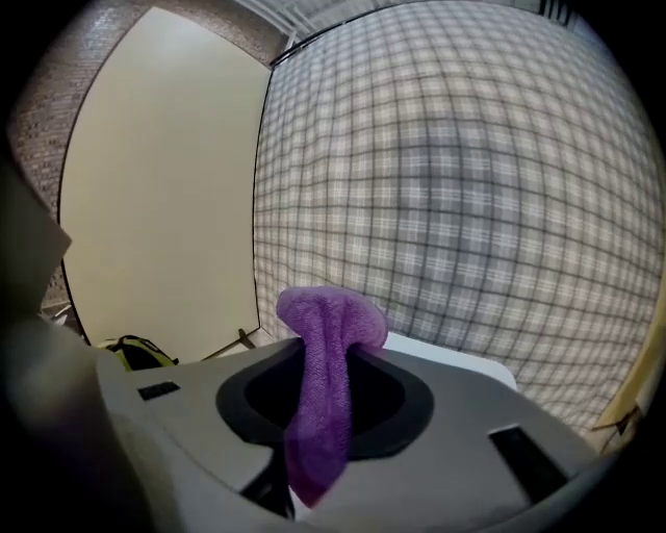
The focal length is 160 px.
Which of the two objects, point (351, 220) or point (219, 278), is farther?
point (219, 278)

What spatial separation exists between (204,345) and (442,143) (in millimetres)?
1279

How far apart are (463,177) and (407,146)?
0.540 feet

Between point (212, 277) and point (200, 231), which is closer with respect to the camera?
point (200, 231)

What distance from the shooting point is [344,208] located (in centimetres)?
46.4

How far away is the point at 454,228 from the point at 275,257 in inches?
27.61

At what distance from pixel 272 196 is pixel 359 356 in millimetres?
784

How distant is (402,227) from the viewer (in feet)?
1.247

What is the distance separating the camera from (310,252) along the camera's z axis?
0.580 m

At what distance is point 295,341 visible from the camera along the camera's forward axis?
9.3 cm

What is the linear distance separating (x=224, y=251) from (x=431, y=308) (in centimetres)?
91.6

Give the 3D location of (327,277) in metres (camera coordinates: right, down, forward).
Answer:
(-0.015, 0.047, 0.543)

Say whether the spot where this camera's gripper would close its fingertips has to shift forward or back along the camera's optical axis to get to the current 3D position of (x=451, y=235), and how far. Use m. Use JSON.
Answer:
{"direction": "forward", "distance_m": 0.209}

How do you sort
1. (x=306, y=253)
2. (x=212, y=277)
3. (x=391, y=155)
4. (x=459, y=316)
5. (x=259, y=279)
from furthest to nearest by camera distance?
(x=259, y=279) > (x=212, y=277) > (x=306, y=253) > (x=391, y=155) > (x=459, y=316)

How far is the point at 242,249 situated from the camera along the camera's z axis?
811 millimetres

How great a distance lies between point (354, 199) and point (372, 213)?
0.073 metres

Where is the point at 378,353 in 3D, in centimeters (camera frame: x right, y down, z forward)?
(2.8, 5.3, 8.4)

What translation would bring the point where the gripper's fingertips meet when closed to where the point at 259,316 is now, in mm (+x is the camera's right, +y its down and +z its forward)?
(-459, 291, 826)

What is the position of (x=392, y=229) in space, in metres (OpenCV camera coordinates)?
(0.163, -0.091, 0.395)

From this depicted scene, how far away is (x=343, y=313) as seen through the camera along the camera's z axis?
0.328 ft

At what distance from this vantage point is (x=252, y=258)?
2.853ft

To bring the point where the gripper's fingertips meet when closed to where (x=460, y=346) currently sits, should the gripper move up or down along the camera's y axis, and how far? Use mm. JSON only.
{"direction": "down", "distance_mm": 167}

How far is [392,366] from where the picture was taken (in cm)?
6.7

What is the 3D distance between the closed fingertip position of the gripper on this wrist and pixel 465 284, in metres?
0.388

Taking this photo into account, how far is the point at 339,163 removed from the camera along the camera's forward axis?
453 millimetres

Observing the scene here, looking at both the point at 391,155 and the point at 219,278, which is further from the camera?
the point at 219,278

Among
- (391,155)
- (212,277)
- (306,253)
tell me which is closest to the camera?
(391,155)
